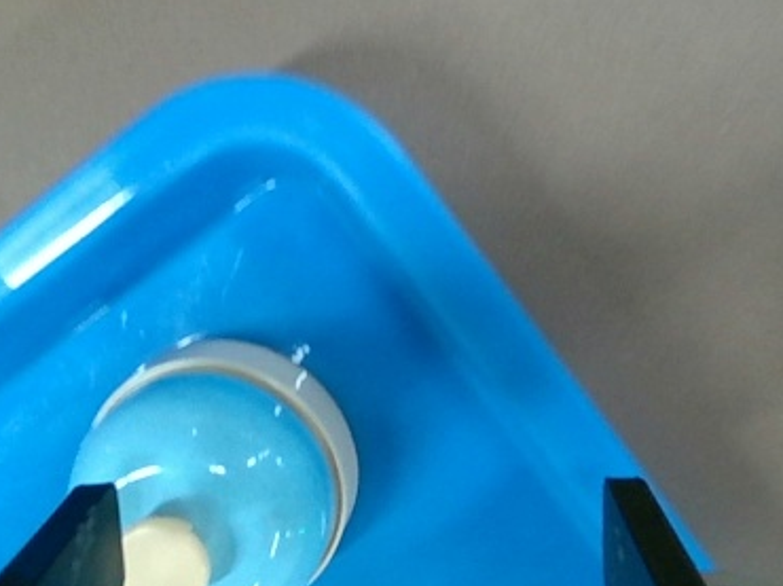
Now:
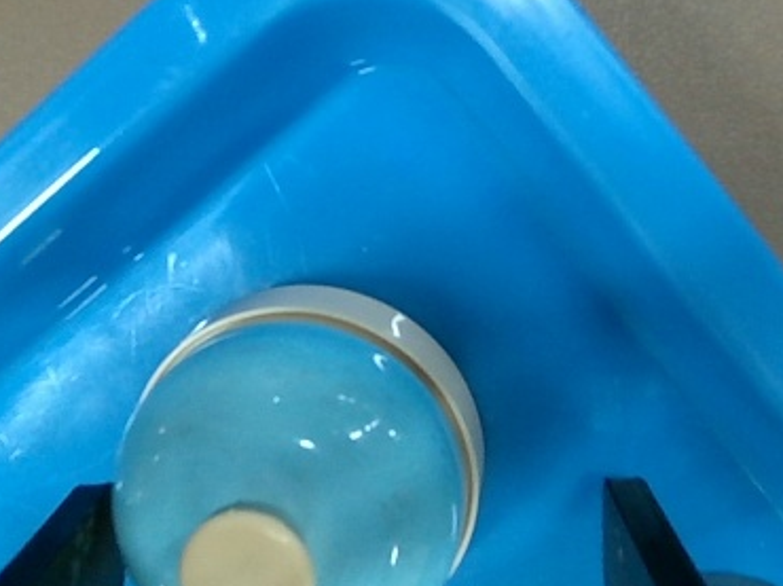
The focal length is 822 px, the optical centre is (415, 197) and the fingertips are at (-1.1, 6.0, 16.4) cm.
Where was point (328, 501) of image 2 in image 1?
[226, 511]
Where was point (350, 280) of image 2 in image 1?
[257, 334]
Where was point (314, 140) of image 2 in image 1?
[235, 231]
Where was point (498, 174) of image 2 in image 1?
[368, 260]
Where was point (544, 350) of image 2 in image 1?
[400, 392]
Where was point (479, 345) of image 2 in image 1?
[353, 388]
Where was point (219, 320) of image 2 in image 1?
[159, 366]
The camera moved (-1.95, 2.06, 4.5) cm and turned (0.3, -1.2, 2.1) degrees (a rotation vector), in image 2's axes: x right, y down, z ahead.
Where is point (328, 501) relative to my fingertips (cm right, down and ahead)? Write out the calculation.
Match in image 1: (226, 511)
Lens distortion: small
Without the rotation = (226, 511) rotated by (-0.3, 1.2, -2.1) degrees = (255, 521)
Disparity in x = 255 - 328 = -73 px
Pixels from centre = 255 - 415 = -160 px
Depth = (focal length × move right - pixels from centre × move ahead) / disparity = (822 × (-1.95) - (-160) × 4.5) / (-73) = (-1602.9 - (-720)) / (-73) = -882.9 / (-73) = 12.1 cm
Right of the camera = (x - centre x) × depth / focal length = (328 - 415) × 12.1 / 822 = -1.3 cm
Down from the camera = (y - centre y) × depth / focal length = (501 - 197) × 12.1 / 822 = 4.5 cm
From the fingertips = (right, down, depth) - fingertips = (-1.3, 4.5, 12.1) - (-1.1, 6.0, 16.4) = (-0.2, -1.5, -4.3) cm
Between the fingers? no
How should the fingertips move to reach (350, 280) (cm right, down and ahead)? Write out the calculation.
Match in image 1: (257, 334)
Lens distortion: small
Without the rotation = (257, 334) rotated by (-0.3, 1.2, -2.1) degrees = (280, 343)
Disparity in x = 280 - 350 = -70 px
Pixels from centre = 280 - 415 = -135 px
Depth = (focal length × move right - pixels from centre × move ahead) / disparity = (822 × (-1.95) - (-135) × 4.5) / (-70) = (-1602.9 - (-607.5)) / (-70) = -995.4 / (-70) = 14.2 cm
Right of the camera = (x - centre x) × depth / focal length = (350 - 415) × 14.2 / 822 = -1.1 cm
Down from the camera = (y - centre y) × depth / focal length = (280 - 197) × 14.2 / 822 = 1.4 cm
From the fingertips = (right, down, depth) - fingertips = (-1.1, 1.4, 14.2) - (-1.1, 6.0, 16.4) = (0.0, -4.6, -2.2) cm
Between the fingers? no
